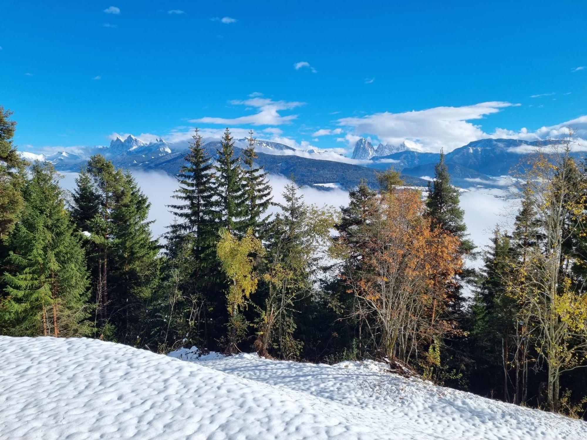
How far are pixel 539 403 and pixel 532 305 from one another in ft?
17.1

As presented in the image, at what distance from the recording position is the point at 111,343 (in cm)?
1027

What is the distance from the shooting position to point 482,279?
75.2 feet

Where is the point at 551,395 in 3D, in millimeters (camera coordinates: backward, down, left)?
(-12930, 6727, -9863)

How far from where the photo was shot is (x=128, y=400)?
6449 millimetres

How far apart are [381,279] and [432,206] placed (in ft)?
33.5

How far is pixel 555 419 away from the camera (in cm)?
1103

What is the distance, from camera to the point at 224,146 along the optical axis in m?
24.3

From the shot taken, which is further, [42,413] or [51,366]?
[51,366]

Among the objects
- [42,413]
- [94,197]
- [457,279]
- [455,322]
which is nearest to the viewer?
[42,413]

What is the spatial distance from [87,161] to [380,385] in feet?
101

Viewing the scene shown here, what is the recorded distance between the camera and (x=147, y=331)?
28797 millimetres

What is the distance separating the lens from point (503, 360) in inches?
862

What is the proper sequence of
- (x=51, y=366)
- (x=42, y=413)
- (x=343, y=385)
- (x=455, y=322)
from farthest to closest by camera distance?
(x=455, y=322) > (x=343, y=385) > (x=51, y=366) > (x=42, y=413)

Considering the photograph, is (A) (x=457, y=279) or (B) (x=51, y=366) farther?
(A) (x=457, y=279)

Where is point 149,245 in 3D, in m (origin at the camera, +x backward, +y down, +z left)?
(-31.31, 2.38, 13.38)

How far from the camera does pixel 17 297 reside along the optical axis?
1864cm

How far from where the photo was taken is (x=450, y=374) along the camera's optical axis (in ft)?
76.0

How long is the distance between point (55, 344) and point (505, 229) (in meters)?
16.7

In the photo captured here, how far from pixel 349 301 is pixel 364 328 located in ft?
18.3

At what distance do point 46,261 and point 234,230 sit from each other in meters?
10.9

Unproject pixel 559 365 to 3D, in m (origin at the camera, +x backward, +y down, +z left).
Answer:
(-12.48, 5.38, -9.85)

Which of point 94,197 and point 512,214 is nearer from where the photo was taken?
point 512,214
